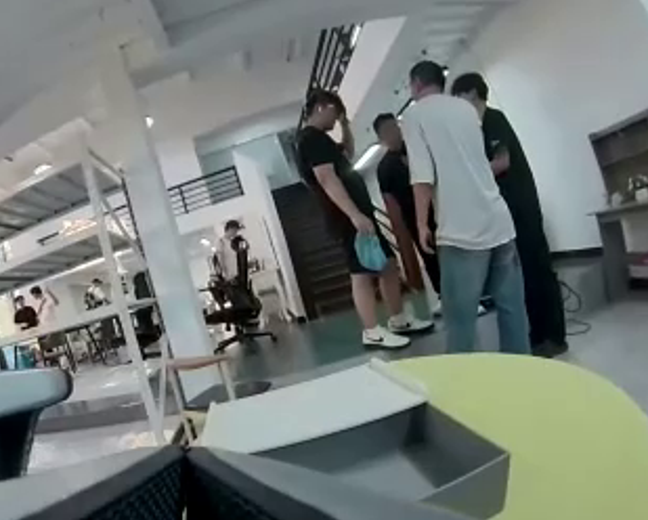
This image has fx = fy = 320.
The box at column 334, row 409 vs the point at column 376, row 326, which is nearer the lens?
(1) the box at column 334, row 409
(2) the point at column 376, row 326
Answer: 1
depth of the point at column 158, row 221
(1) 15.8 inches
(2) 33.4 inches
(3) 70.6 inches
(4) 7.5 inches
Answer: 3
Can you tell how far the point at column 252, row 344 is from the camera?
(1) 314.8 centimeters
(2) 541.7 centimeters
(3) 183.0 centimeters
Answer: 1
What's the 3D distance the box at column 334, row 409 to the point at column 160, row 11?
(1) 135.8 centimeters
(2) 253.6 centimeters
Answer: 2
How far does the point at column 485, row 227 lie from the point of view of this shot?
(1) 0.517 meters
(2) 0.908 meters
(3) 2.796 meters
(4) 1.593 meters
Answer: 4
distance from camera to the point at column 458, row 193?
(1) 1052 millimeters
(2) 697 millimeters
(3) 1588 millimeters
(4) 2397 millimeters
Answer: 3
